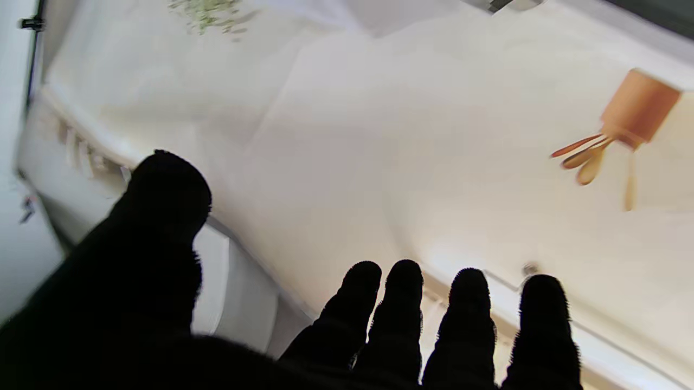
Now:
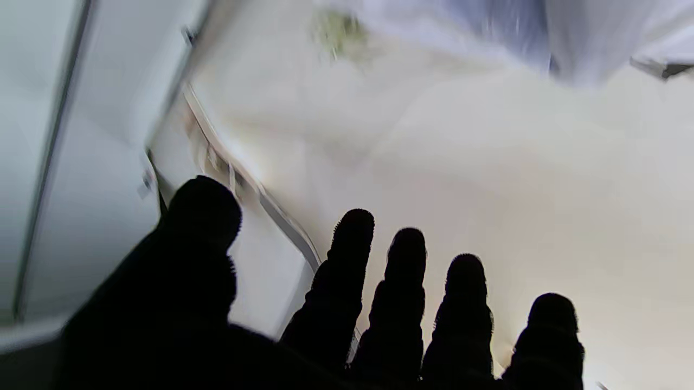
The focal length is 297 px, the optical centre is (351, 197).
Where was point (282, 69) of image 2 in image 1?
[150, 48]
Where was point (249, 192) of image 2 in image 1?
hidden
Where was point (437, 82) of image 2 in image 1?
[308, 41]
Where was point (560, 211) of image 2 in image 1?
[429, 141]
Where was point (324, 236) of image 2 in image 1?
[237, 212]
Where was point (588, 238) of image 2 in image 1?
[453, 159]
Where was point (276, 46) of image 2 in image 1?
[137, 24]
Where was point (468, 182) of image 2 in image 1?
[352, 131]
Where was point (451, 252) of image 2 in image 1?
[351, 197]
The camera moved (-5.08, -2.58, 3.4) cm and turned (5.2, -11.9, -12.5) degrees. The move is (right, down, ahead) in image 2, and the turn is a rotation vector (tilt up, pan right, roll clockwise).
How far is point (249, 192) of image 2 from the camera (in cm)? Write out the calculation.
Match in image 1: hidden, so can't triangulate
Depth ≈ 66.2 cm
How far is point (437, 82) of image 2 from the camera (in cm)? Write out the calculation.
Match in image 1: (308, 41)
Lens distortion: small
Without the rotation = (308, 41) rotated by (-5.2, 11.9, 12.5) degrees = (401, 75)
Parallax in x = 401 - 437 = -36 px
Pixels from centre = 401 - 351 = 50 px
Depth = (focal length · move right - pixels from centre · move ahead) / parallax = (297 · (-5.08) - 50 · 3.4) / (-36) = (-1508.76 - 170) / (-36) = -1678.76 / (-36) = 46.6 cm
